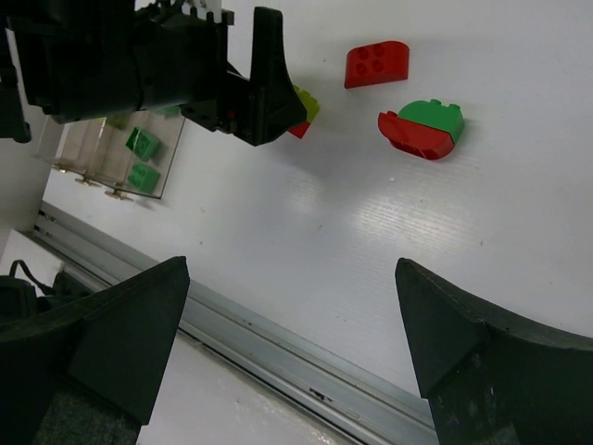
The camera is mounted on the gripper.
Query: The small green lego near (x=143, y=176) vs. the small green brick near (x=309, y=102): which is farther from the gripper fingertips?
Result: the small green lego
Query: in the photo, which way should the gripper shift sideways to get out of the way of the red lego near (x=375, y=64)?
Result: left
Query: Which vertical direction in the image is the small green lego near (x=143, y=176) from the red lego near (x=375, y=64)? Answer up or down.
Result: down
